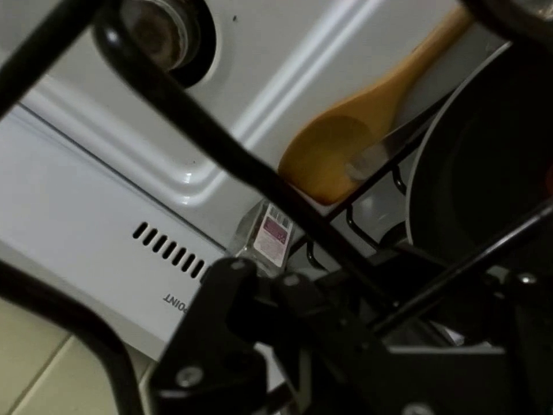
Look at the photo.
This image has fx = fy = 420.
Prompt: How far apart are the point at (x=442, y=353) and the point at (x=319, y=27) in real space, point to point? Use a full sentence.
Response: The distance of the point at (x=442, y=353) from the point at (x=319, y=27) is about 30.1 cm.

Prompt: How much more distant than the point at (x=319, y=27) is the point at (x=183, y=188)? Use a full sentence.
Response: From the viewpoint, the point at (x=183, y=188) is farther than the point at (x=319, y=27) by approximately 9.1 cm.

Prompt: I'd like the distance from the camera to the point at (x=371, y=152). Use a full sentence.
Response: Measured from the camera, the point at (x=371, y=152) is 34.6 cm away.

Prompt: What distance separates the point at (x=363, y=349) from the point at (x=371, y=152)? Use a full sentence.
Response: The segment joining the point at (x=363, y=349) and the point at (x=371, y=152) has a length of 27.4 cm.

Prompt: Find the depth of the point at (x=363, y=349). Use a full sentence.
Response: Seen from the camera, the point at (x=363, y=349) lies at a depth of 9.0 cm.

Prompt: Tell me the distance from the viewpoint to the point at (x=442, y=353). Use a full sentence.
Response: From the lens, the point at (x=442, y=353) is about 9.2 cm away.

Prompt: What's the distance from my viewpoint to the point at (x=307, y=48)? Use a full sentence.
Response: In this image, the depth of the point at (x=307, y=48) is roughly 34.4 cm.

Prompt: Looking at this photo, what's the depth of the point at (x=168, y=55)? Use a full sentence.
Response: From the viewpoint of this photo, the point at (x=168, y=55) is 35.9 cm away.

